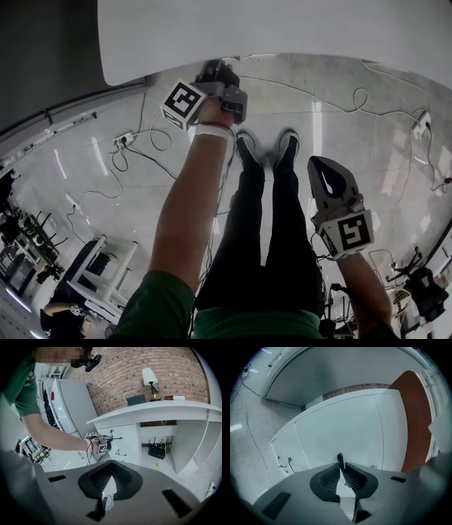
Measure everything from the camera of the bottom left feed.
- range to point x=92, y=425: 846 mm
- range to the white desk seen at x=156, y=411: 187 mm
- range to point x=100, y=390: 727 mm
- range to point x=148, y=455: 670 mm
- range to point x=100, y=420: 379 mm
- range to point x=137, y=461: 423 mm
